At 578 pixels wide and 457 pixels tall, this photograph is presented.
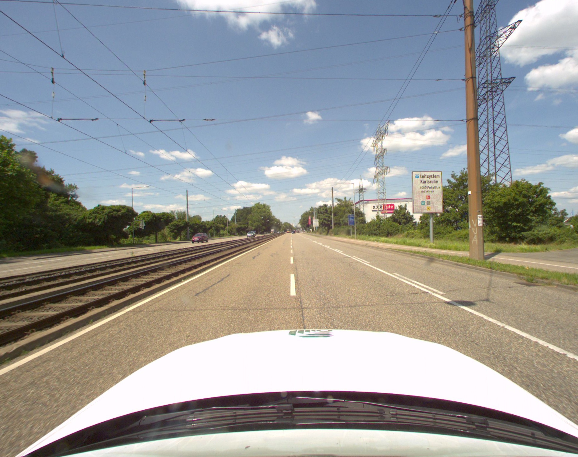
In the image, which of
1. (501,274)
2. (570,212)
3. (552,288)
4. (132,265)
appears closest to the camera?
(552,288)

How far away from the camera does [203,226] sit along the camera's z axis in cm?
6813

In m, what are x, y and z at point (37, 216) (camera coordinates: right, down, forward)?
(-28.31, -1.33, 32.46)

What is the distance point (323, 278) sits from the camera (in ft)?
27.8

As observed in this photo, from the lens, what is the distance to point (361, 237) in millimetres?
37188

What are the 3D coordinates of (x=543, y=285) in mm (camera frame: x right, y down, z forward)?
(6553, 1438, 6443)

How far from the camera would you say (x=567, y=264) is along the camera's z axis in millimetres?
8929

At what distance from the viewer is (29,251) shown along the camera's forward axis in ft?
103

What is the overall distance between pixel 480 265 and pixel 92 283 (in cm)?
1326

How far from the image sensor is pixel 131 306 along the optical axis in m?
5.90

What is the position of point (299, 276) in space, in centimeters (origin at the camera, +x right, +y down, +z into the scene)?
(37, 157, 886)

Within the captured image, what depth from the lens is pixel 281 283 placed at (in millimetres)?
7931

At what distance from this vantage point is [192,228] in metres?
66.6

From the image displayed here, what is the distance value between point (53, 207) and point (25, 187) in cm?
1554

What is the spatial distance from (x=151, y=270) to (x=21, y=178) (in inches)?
897

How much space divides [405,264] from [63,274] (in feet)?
47.5

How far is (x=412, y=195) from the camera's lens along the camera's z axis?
1981 centimetres

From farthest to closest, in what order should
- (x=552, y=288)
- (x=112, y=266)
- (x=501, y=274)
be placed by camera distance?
1. (x=112, y=266)
2. (x=501, y=274)
3. (x=552, y=288)

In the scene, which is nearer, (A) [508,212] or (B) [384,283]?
(B) [384,283]

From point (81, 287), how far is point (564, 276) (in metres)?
13.8

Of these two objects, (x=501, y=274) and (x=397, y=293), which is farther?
(x=501, y=274)

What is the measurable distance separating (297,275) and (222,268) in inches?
151
